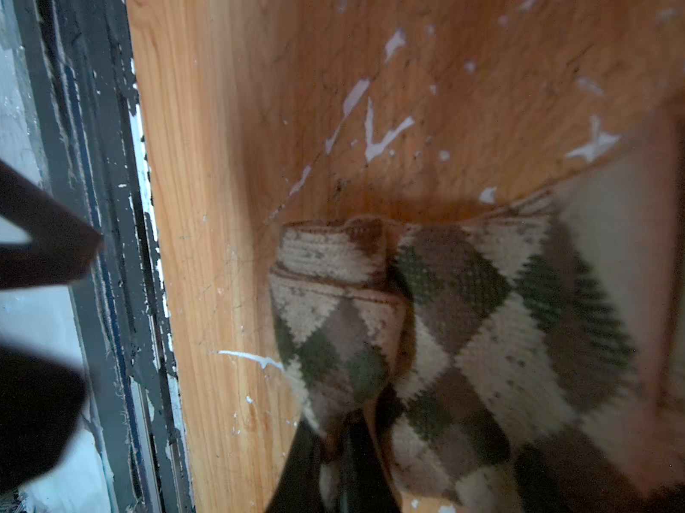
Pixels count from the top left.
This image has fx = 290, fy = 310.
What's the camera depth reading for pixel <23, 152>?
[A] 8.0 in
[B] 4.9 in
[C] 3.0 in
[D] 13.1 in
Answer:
A
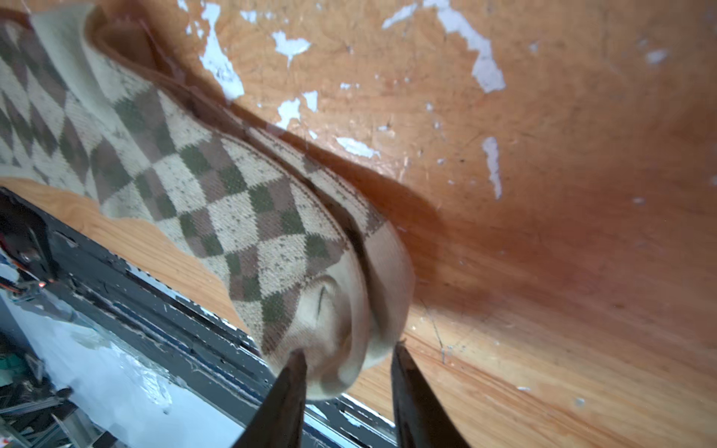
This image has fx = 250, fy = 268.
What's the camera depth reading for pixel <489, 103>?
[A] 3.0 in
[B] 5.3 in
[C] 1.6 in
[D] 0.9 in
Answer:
A
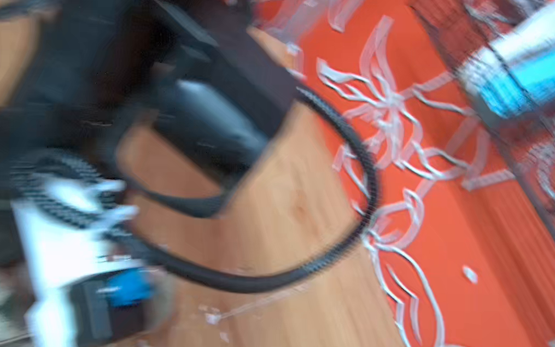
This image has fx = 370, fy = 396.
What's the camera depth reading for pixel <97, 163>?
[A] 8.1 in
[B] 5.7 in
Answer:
A
